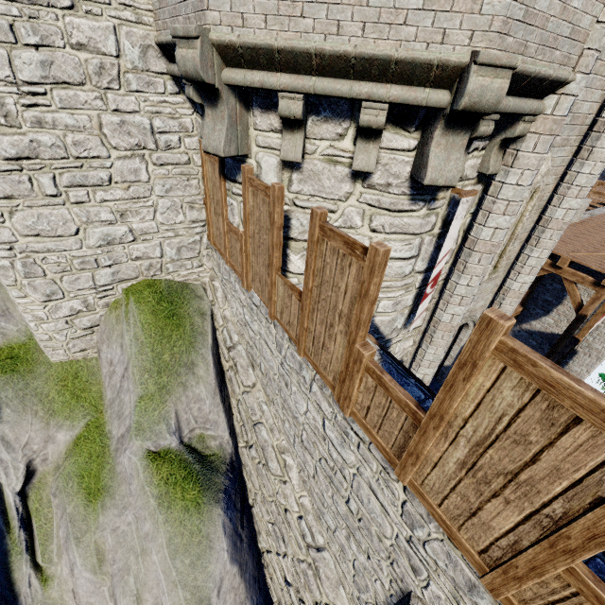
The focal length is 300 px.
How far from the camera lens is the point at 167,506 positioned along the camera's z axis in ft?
19.8

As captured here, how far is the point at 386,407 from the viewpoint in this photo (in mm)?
3168

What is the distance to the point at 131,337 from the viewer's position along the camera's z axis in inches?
259

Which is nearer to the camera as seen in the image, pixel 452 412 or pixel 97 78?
pixel 452 412

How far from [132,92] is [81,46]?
792 millimetres

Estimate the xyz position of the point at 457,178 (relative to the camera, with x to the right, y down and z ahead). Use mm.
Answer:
(2066, -1661, 4043)

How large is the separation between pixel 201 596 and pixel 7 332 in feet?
23.8

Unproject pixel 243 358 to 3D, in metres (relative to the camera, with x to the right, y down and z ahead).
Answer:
(-1.39, 1.32, 7.12)

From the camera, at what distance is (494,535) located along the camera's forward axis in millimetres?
2398

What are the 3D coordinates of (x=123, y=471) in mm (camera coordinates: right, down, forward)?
(-3775, 3556, 6375)

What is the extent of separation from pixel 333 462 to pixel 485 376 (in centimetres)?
330

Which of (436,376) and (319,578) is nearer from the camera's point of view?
(319,578)

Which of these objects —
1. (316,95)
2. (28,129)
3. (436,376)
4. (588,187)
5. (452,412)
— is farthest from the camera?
(436,376)

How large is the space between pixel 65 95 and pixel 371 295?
578 centimetres

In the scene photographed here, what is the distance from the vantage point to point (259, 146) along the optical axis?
4598mm

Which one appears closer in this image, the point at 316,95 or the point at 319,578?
the point at 316,95

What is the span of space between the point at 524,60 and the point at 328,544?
26.4 feet

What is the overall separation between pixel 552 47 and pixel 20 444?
11.5 metres

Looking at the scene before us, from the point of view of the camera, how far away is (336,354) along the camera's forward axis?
3721mm

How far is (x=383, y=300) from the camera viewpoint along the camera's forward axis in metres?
5.77

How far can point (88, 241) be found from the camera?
606 centimetres

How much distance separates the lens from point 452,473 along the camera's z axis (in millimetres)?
2607

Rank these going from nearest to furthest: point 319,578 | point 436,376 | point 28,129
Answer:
1. point 28,129
2. point 319,578
3. point 436,376
